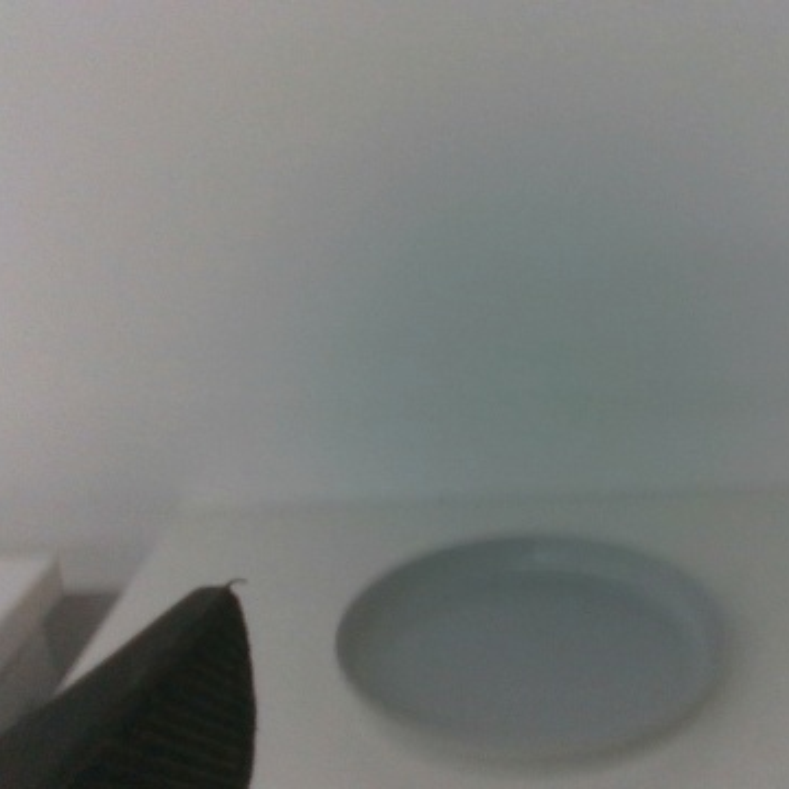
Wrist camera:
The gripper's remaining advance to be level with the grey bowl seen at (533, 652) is 30.0 cm.
